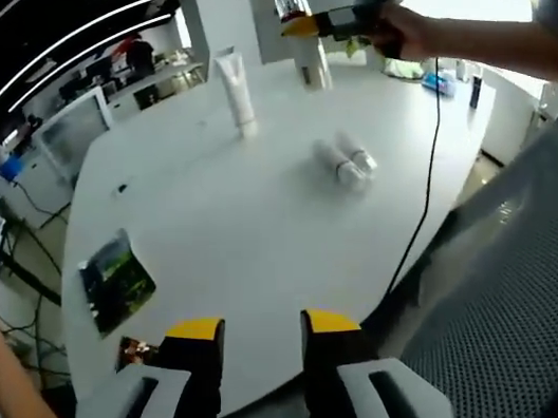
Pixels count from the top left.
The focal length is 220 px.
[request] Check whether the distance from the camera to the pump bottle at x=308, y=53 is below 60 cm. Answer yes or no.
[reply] Yes.
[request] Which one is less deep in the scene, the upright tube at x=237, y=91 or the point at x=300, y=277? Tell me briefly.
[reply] The nearer one is the point at x=300, y=277.
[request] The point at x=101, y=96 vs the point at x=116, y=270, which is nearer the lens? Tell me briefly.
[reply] The point at x=116, y=270.
